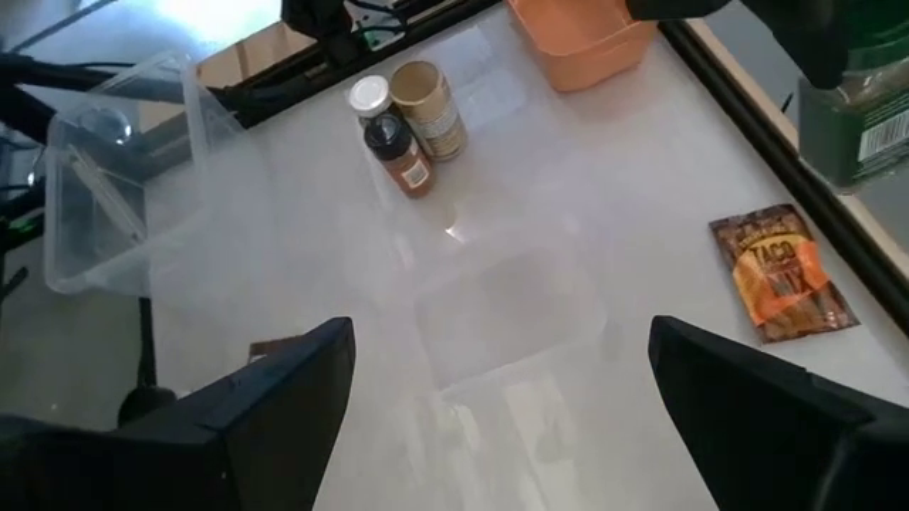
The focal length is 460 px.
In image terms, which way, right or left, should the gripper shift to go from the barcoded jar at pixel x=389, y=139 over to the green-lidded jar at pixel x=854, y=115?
right
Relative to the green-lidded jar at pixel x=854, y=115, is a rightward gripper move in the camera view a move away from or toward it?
toward
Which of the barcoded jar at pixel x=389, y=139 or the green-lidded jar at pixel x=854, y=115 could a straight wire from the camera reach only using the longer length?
the barcoded jar
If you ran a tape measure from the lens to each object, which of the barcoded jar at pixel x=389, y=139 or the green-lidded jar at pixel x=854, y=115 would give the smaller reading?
the green-lidded jar
